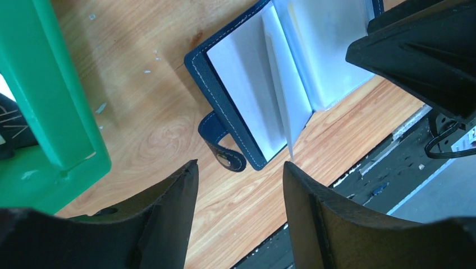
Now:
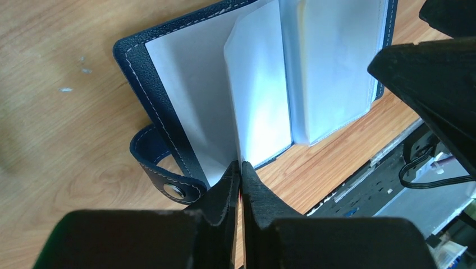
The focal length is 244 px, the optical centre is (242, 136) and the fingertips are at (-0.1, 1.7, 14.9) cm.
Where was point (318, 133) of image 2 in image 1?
[331, 99]
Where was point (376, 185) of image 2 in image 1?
[405, 160]
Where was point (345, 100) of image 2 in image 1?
[347, 69]
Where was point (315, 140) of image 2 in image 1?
[329, 105]
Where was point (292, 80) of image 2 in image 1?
[299, 62]
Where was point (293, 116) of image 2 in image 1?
[307, 89]
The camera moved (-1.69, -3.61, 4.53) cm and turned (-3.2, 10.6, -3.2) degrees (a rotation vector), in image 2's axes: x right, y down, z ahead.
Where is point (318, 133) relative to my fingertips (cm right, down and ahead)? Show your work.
In image 1: (331, 99)
Lens distortion: small
Corrected for the turn = (331, 99) rotated by (3.2, -10.6, 3.2) degrees = (285, 91)
Parallax in y = 91 − 133 = -42 px
Pixels from centre = 91 − 136 = -45 px
Depth = (focal length × move down − pixels from centre × move ahead) ÷ parallax = (244 × (-3.61) − (-45) × 4.53) ÷ (-42) = (-880.84 − (-203.85)) ÷ (-42) = -676.99 ÷ (-42) = 16.1 cm
Right of the camera = (x − centre x) × depth ÷ focal length = (318 − 242) × 16.1 ÷ 244 = 5.0 cm
Down from the camera = (y − centre y) × depth ÷ focal length = (133 − 136) × 16.1 ÷ 244 = -0.2 cm
Offset = (right, down, depth) − fingertips = (5.0, -0.2, 16.1) − (-0.1, 1.7, 14.9) = (5.1, -1.9, 1.2) cm
Is that point where the fingertips would close? no
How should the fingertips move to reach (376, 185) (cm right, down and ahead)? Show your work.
In image 1: (405, 160)
Lens distortion: small
Corrected for the turn = (405, 160) rotated by (3.2, -10.6, 3.2) degrees = (345, 152)
Parallax in y = 152 − 185 = -33 px
Pixels from centre = 152 − 136 = 16 px
Depth = (focal length × move down − pixels from centre × move ahead) ÷ parallax = (244 × (-3.61) − 16 × 4.53) ÷ (-33) = (-880.84 − 72.48) ÷ (-33) = -953.32 ÷ (-33) = 28.9 cm
Right of the camera ≈ 16.1 cm
Down from the camera ≈ 5.9 cm
Offset = (right, down, depth) − fingertips = (16.1, 5.9, 28.9) − (-0.1, 1.7, 14.9) = (16.2, 4.2, 14.0) cm
Is that point where the fingertips would close? no
